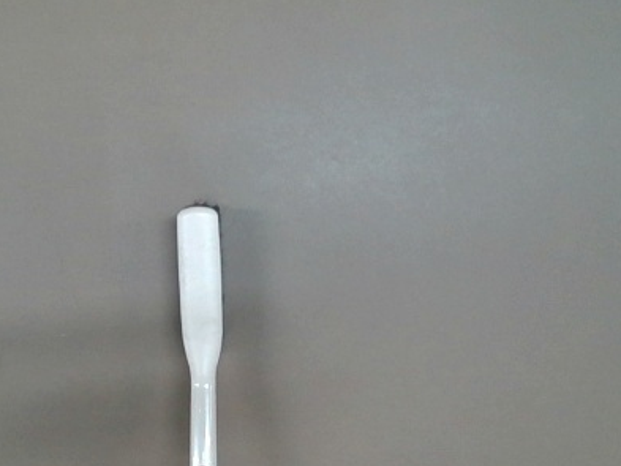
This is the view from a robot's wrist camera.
[request] How far do you reckon the spot at (587, 179) is from the spot at (32, 215)?
A. 0.546 m B. 1.118 m
[reply] A. 0.546 m
[request] How far is the spot at (18, 245) from me, looking through this camera?
A. 1.252 m B. 0.276 m C. 0.130 m D. 0.588 m
[reply] D. 0.588 m
[request] Quick one: depth of the spot at (184, 400)?
A. 0.990 m B. 0.604 m
[reply] B. 0.604 m
[request] If I drew a straight line from the spot at (596, 149) to the spot at (433, 180), how long would it be?
A. 0.057 m B. 0.159 m C. 0.095 m
[reply] B. 0.159 m
[request] From this vantage point, how far off is the spot at (433, 180)?
A. 1.208 m B. 0.312 m C. 0.614 m D. 0.158 m
[reply] C. 0.614 m
